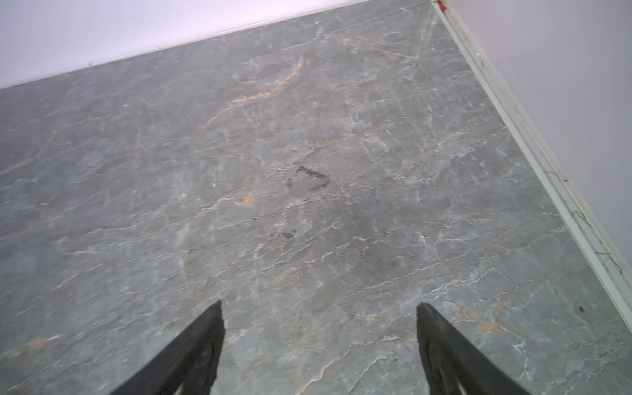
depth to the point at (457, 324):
18.6 centimeters
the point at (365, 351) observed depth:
18.6 centimeters
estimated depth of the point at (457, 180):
23.4 centimeters
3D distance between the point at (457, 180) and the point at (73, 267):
43.3 centimeters
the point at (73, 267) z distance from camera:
24.9 centimeters
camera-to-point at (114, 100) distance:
35.2 centimeters
